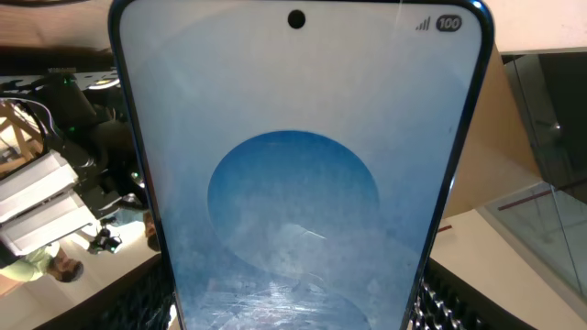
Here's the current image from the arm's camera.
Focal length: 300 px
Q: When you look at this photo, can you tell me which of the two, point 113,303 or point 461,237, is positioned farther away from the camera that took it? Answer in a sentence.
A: Point 461,237 is farther.
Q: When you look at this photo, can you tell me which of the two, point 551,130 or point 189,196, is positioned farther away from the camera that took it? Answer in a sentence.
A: Point 551,130 is farther.
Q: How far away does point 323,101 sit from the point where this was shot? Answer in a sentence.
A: It's roughly 64 mm from the lens.
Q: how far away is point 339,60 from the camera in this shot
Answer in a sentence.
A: I'd estimate 61 mm.
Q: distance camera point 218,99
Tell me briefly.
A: About 65 mm.
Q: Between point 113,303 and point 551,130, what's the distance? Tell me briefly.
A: Around 1109 mm.
